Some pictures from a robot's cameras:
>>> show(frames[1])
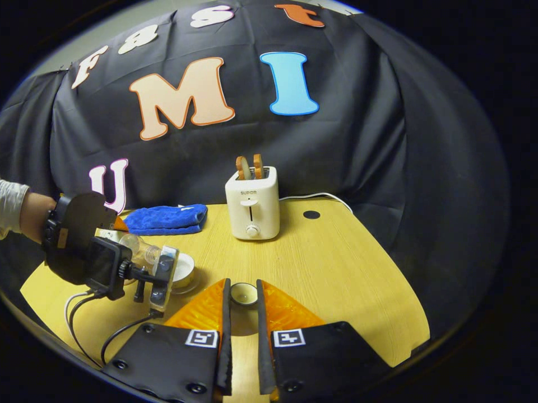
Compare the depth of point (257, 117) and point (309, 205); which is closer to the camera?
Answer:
point (257, 117)
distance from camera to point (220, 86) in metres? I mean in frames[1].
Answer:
0.469
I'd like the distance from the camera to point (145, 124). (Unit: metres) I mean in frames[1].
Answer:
0.502
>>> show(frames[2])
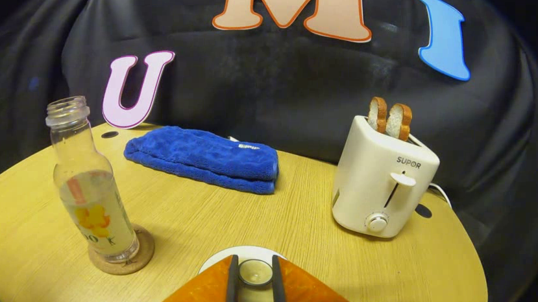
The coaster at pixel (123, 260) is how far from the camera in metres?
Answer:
0.149
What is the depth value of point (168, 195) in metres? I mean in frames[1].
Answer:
0.666
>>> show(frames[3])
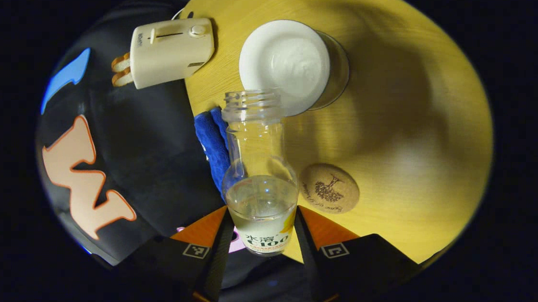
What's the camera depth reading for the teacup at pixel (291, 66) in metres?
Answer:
0.112
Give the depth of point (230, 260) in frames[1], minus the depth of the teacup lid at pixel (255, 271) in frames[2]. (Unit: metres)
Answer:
0.245
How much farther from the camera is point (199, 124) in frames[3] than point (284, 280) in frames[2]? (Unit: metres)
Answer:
0.175
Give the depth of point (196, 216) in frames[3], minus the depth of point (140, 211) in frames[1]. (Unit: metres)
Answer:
-0.079
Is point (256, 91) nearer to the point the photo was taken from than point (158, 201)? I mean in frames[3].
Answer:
yes
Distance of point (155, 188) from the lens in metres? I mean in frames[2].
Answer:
0.306
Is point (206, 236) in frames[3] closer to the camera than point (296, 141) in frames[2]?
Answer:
yes
